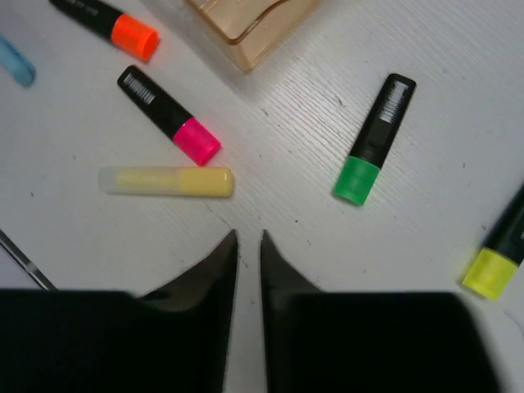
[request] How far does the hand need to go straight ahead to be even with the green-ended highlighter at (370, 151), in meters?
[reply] Roughly 0.104 m ahead of the tips.
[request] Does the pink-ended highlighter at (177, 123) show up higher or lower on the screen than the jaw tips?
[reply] The pink-ended highlighter at (177, 123) is higher in the picture.
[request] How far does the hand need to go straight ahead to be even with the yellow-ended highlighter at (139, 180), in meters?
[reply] Roughly 0.101 m ahead of the tips.
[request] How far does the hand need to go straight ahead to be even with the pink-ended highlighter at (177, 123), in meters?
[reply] Roughly 0.133 m ahead of the tips.
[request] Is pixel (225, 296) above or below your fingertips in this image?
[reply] In the image, pixel (225, 296) is below the fingertips.
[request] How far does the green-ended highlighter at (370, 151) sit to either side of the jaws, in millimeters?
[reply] Just about 89 mm to the right.
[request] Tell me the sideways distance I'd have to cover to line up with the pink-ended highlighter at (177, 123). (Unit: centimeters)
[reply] Roughly 6.4 cm to the left.
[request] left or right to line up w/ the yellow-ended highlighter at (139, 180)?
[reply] Pretty sure it's left.
